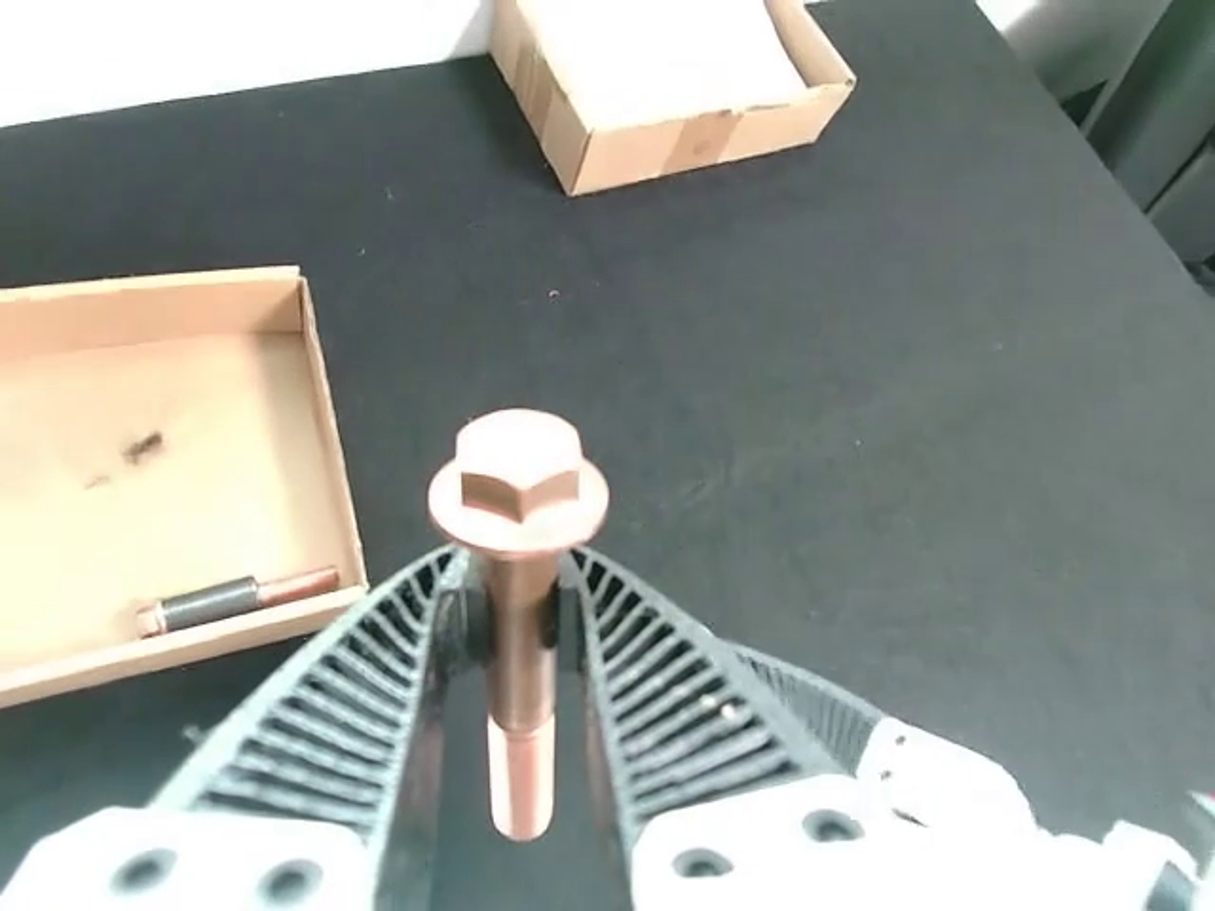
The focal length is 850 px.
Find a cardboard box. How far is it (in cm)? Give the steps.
Position in the image: (171, 450)
Edges: (145, 278), (185, 661)
Apparent size = √((185 - 145)² + (661 - 278)²) = 385 px
Physical size ≈ 15.9 cm
Depth = focal length · physical size / apparent size = 850 · 15.9 / 385 = 35.1 cm
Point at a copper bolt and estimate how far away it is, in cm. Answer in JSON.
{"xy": [521, 498], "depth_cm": 10.9}
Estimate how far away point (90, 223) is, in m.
0.42
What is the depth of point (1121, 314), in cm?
57.3
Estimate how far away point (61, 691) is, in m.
0.32
